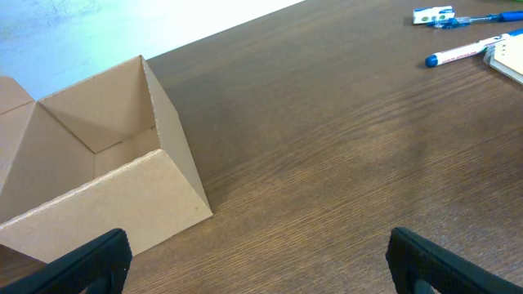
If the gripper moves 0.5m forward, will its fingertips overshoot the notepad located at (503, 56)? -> Yes.
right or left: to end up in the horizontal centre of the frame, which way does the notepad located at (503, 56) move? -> Left.
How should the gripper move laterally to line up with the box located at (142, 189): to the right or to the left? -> Left.
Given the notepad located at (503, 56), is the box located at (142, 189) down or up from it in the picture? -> Down.
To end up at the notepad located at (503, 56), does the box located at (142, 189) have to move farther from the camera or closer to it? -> Farther.
